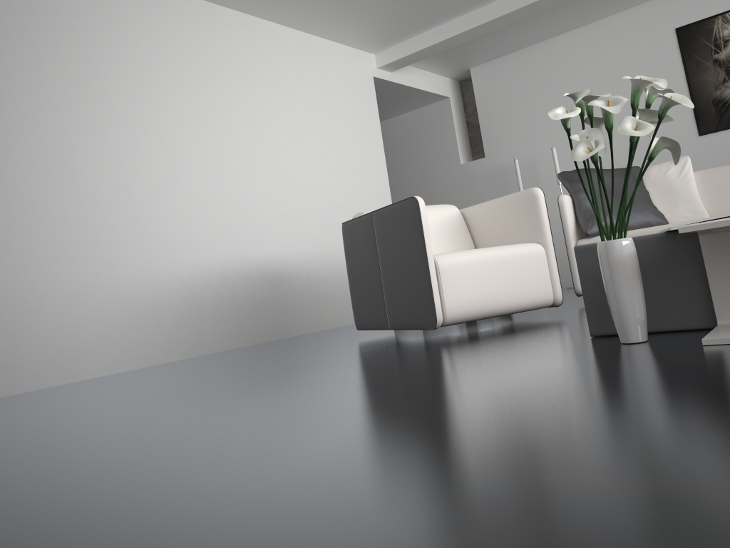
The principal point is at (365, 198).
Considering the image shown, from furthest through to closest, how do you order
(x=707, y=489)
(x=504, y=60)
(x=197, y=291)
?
1. (x=504, y=60)
2. (x=197, y=291)
3. (x=707, y=489)

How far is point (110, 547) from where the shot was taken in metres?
0.79

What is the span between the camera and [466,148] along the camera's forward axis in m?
7.20

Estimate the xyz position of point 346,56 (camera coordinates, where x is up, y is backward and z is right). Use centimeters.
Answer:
(131, -579, -17)

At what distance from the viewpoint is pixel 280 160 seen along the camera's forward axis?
4865mm

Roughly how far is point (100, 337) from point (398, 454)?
2.94m

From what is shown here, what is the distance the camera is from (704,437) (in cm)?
89

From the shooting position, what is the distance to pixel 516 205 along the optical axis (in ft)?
10.8

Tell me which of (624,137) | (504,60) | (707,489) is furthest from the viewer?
(504,60)

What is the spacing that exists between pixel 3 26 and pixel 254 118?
177cm

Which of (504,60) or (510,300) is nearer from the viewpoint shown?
(510,300)

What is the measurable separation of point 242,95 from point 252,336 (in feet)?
5.77

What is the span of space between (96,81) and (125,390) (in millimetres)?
2031

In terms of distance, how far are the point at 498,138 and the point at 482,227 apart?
11.0 ft

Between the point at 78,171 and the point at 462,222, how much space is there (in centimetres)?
223

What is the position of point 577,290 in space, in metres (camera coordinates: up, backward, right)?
(-0.54, -3.68, 1.24)

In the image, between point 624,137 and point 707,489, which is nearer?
point 707,489

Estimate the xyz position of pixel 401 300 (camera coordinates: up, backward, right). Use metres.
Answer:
(-0.49, -3.03, 0.18)

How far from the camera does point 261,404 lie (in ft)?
5.69

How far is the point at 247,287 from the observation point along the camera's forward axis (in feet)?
14.3

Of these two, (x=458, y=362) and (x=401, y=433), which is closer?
(x=401, y=433)

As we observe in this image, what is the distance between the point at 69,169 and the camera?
3.56 meters

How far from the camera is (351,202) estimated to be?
17.8ft
